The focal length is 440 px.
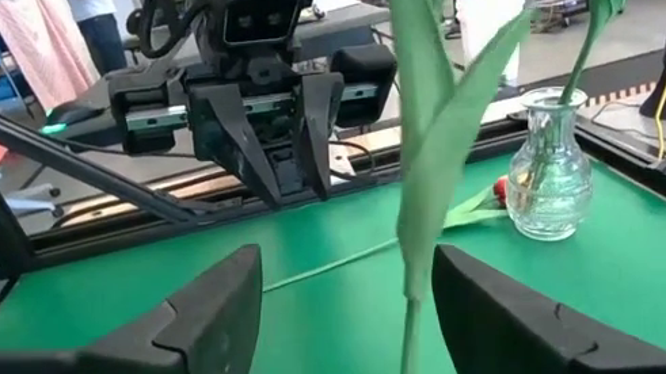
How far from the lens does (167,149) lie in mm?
289

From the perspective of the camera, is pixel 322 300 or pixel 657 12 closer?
pixel 322 300

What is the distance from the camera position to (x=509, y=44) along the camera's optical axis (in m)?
0.090

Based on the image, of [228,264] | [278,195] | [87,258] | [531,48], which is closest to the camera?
[228,264]

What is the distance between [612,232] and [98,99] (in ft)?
3.309

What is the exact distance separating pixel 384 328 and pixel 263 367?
0.103m

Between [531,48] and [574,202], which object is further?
[531,48]

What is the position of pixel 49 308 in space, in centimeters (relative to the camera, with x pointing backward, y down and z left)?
(-46.4, 13.4, 31.3)

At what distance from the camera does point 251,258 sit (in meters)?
0.093

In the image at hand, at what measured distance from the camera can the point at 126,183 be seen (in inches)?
20.39

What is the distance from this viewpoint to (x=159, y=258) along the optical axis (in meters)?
0.512

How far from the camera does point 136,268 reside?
0.501 meters

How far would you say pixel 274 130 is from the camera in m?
0.317

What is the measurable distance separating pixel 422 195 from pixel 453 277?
20mm

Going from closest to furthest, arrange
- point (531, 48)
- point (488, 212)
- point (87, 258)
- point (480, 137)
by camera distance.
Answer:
point (488, 212), point (87, 258), point (480, 137), point (531, 48)

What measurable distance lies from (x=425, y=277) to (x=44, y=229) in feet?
2.140

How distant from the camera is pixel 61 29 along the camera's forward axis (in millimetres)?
3372

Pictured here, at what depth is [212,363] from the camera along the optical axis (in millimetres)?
67

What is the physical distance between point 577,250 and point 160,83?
37.7cm

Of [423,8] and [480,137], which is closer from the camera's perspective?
[423,8]

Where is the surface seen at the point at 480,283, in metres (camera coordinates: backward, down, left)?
(-0.084, 0.018, -0.028)

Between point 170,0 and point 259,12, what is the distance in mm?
94

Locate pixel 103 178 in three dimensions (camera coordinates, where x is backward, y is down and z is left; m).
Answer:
(-0.504, -0.010, 0.271)
